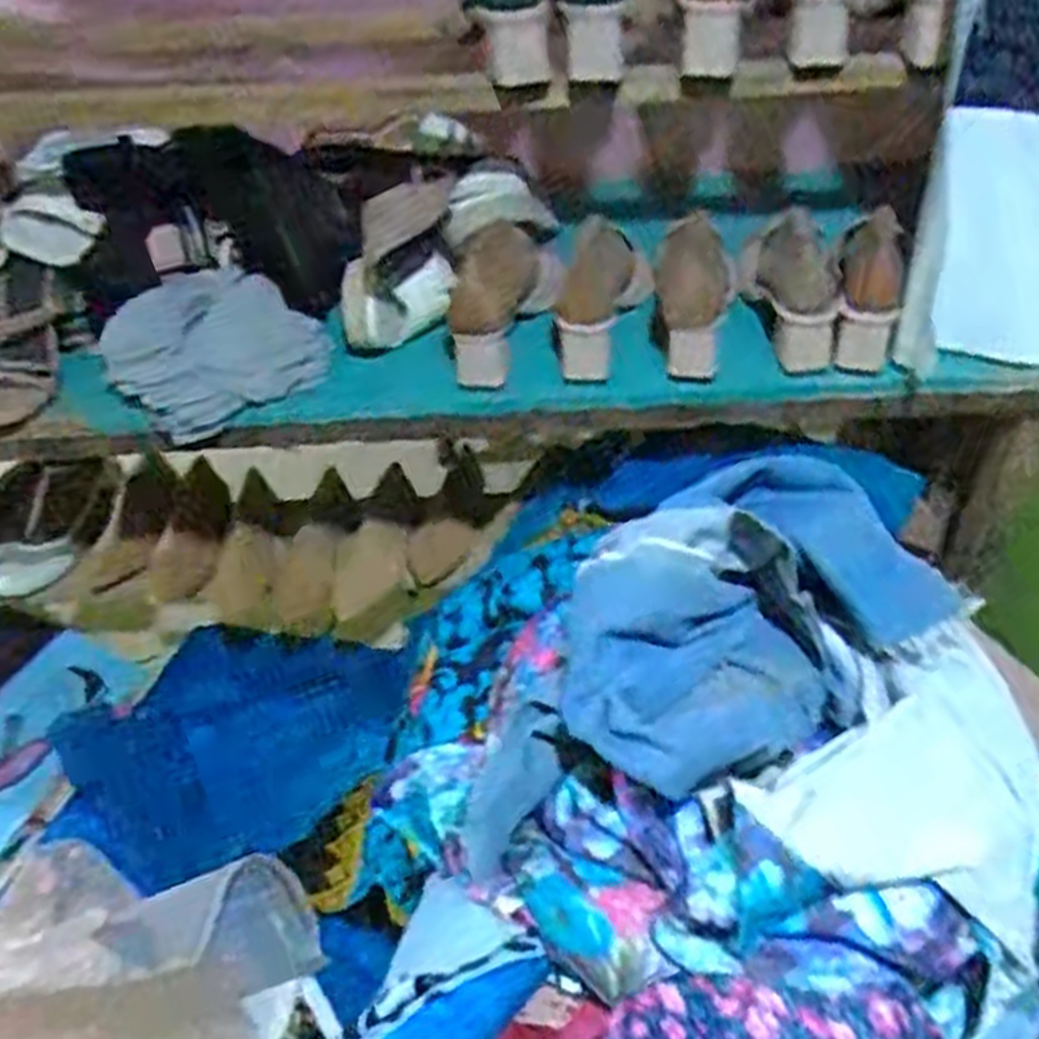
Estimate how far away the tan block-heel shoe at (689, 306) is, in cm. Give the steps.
Edges: (695, 212), (694, 381)
Physical span across the view ≈ 16.4 cm
Span in pixels = √((695 - 694)² + (381 - 212)²) = 169 px
Focal length ≈ 1050 px
Distance from the camera = focal length · physical span / span in pixels = 1050 · 16.4 / 169 = 101.9 cm
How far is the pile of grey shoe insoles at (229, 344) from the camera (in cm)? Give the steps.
Edges: (117, 391), (288, 305)
Physical span across the view ≈ 18.4 cm
Span in pixels = √((288 - 117)² + (391 - 305)²) = 191 px
Distance from the camera = focal length · physical span / span in pixels = 1050 · 18.4 / 191 = 101.2 cm
